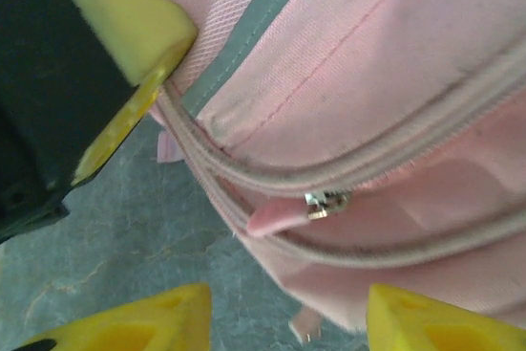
In this image, is the pale zipper at (438,126) less than 10 centimeters from the tips of the fingers? Answer: Yep
